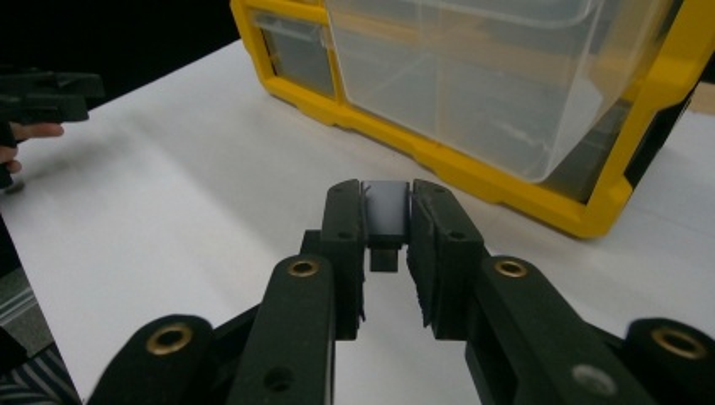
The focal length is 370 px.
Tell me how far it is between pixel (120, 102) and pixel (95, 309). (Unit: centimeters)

The segment joining pixel (120, 102) and pixel (95, 309) has a length of 34.0 cm.

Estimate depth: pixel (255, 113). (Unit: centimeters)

The camera is separated from pixel (255, 113) by 43.1 cm.

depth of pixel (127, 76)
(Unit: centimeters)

The z-distance from the camera to pixel (127, 76) is 95.3 cm.

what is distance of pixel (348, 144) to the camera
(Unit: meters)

Relative to the camera, pixel (348, 144) sits at a depth of 0.368 m.

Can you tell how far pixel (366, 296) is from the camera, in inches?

The distance between the lens and pixel (366, 296) is 9.8 in.

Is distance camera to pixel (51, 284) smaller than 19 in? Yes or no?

Yes.

